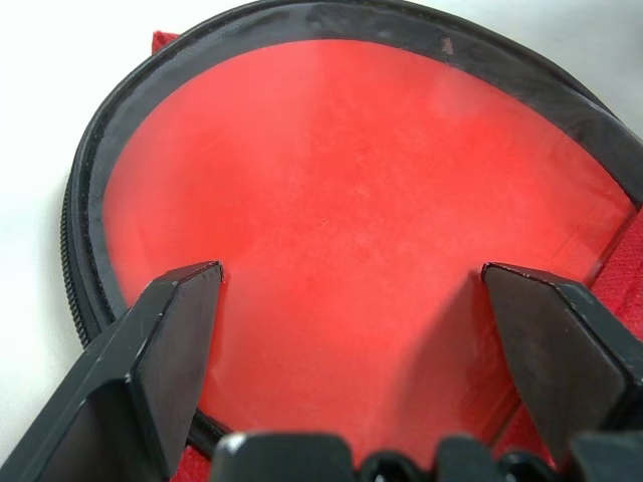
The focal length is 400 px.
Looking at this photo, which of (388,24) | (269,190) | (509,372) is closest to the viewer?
(509,372)

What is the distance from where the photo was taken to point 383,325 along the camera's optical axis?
0.338 feet

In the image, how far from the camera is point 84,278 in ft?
0.306

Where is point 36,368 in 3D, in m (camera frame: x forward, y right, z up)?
(0.099, -0.072, -0.032)

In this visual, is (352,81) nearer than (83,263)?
No

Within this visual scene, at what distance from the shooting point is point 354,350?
3.90 inches

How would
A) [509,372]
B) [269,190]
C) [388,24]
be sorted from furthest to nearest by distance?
[388,24]
[269,190]
[509,372]

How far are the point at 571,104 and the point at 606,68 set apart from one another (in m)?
0.060

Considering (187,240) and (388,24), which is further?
(388,24)

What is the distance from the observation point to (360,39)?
16.4cm

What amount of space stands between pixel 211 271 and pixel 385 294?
0.046 metres

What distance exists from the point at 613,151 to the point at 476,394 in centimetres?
10.5

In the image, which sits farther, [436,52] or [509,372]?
[436,52]

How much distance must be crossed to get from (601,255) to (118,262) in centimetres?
13.8

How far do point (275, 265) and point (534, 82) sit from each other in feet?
0.422

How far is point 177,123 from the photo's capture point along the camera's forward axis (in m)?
0.131

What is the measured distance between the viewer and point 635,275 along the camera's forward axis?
0.356ft

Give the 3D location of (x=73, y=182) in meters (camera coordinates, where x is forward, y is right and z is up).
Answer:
(0.107, -0.068, 0.017)

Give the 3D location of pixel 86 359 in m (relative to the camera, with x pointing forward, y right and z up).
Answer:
(0.061, -0.036, -0.018)

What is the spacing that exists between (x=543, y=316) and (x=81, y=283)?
0.101 meters

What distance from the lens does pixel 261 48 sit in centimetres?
15.4

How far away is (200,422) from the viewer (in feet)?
0.279

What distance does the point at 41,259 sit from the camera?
11.5cm
